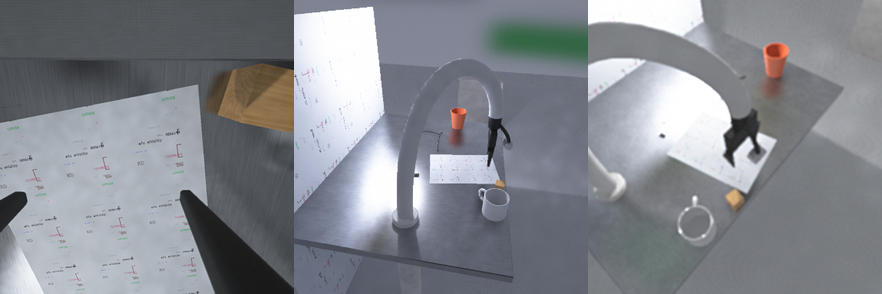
Could you tell me how far apart the cube at [267, 96] and point [105, 155] really are (cm)?
=> 13 cm.
Report the depth value at point [19, 272]. I need it in cm.
=> 20 cm.
How far does the cube at [267, 96] lie from the point of view of this shot (cm)?
=> 11 cm.
distance from camera to point [105, 155] (cm)?
=> 16 cm.
Tell which is farther away: point [12, 267] or point [182, 138].
=> Point [12, 267].
How far off is point [230, 141] from whoever took this picture (cm)?
=> 16 cm.
Give me the direct distance from point [230, 141] to point [12, 267]. I need it in cm.
=> 28 cm.
Need depth of point [267, 209] from the camera. I need it in cm.
=> 18 cm.
